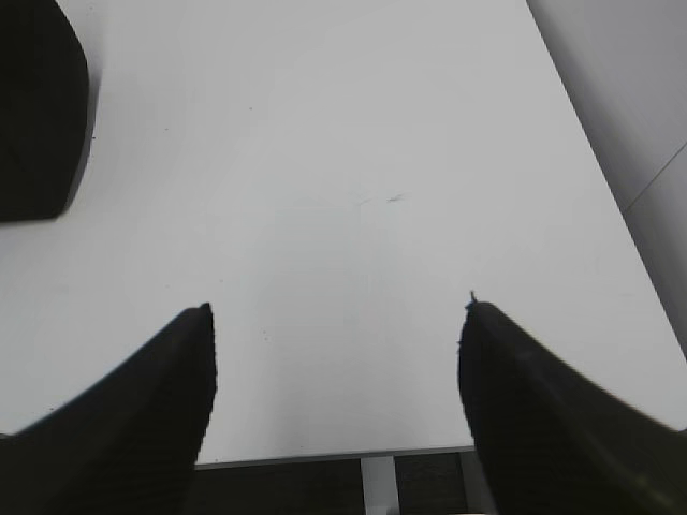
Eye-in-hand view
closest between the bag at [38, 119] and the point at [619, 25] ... the bag at [38, 119]
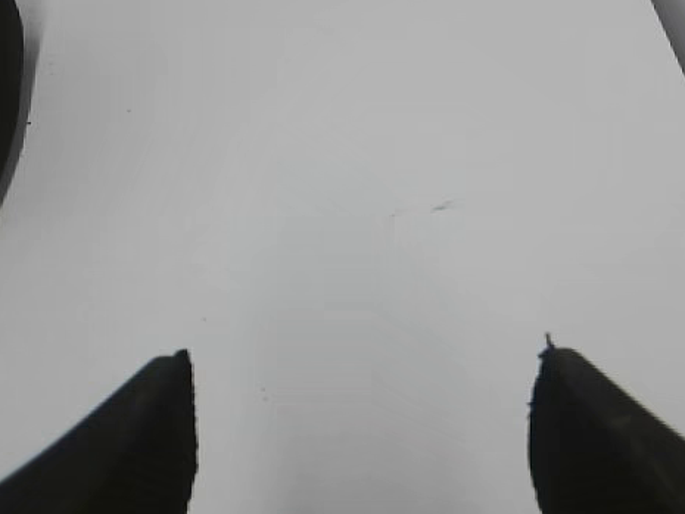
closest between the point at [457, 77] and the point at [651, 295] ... the point at [651, 295]
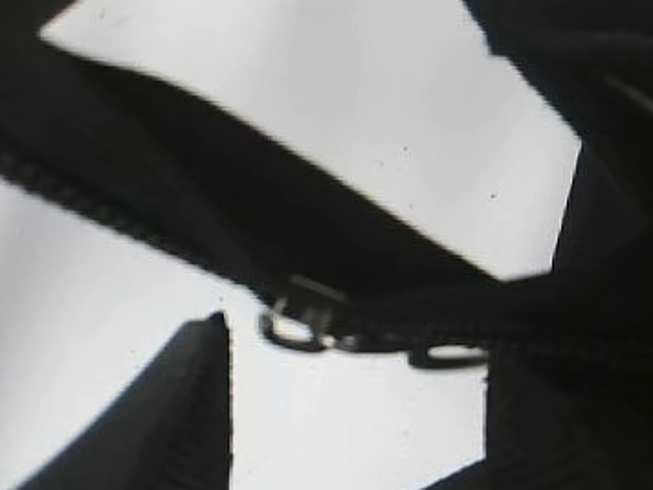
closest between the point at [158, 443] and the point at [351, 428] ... the point at [158, 443]
